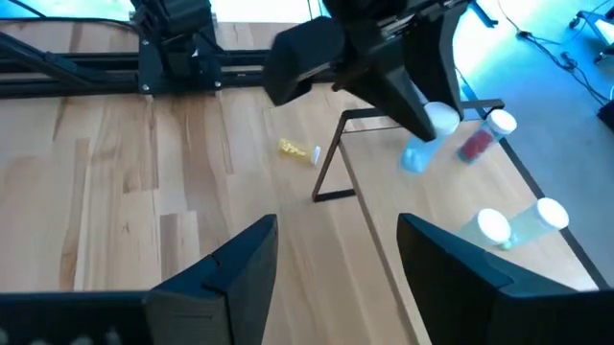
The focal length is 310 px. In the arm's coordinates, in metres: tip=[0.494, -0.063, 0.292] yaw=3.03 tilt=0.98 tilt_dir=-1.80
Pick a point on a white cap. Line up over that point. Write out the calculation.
White cap: at (502, 121)
Spot straight below the gripper: (276, 339)
Error right in the picture: about 0.189 m
Error up in the picture: about 0.166 m
Picture right, in the arm's axes = (cos(yaw), sin(yaw)) = (cos(3.03), sin(3.03)) = (-0.994, 0.111)
Picture up, in the arm's axes = (-sin(yaw), cos(yaw)) = (-0.111, -0.994)
Move = error right * picture right + error up * picture up = 0.189 * (-0.994, 0.111) + 0.166 * (-0.111, -0.994) = (-0.206, -0.144) m
New position = tip + move = (0.494, -0.063) + (-0.206, -0.144) = (0.288, -0.207) m
Distance to move = sqrt((-0.206)^2 + (-0.144)^2) = 0.251 m
Lined up before the move (within 0.02 m)? 0.251 >= 0.02, so no
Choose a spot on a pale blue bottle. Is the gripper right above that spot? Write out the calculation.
Pale blue bottle: at (418, 152)
Spot straight below the gripper: (276, 339)
Error right in the picture: about 0.113 m
Error up in the picture: about 0.141 m
Picture right, in the arm's axes = (cos(yaw), sin(yaw)) = (cos(3.03), sin(3.03)) = (-0.994, 0.111)
Picture up, in the arm's axes = (-sin(yaw), cos(yaw)) = (-0.111, -0.994)
Move = error right * picture right + error up * picture up = 0.113 * (-0.994, 0.111) + 0.141 * (-0.111, -0.994) = (-0.128, -0.128) m
New position = tip + move = (0.494, -0.063) + (-0.128, -0.128) = (0.366, -0.191) m
Distance to move = sqrt((-0.128)^2 + (-0.128)^2) = 0.181 m
Lined up (within 0.02 m)? 0.181 >= 0.02, so no
